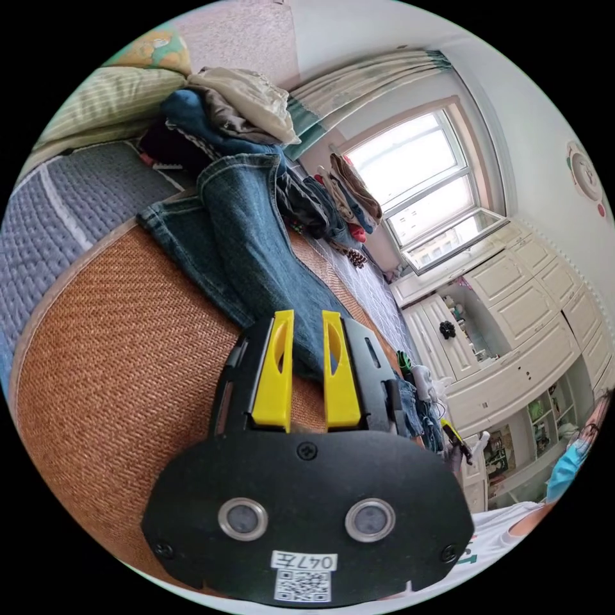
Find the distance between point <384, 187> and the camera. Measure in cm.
It's about 253.0 centimeters away.
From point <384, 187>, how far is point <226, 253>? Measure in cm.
approx 340.2 centimeters
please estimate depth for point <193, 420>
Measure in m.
Its depth is about 0.135 meters.
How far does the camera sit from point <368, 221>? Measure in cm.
The camera is 93.8 centimeters from point <368, 221>.
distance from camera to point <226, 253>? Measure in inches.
It's 9.7 inches away.
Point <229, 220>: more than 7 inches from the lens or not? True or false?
True.
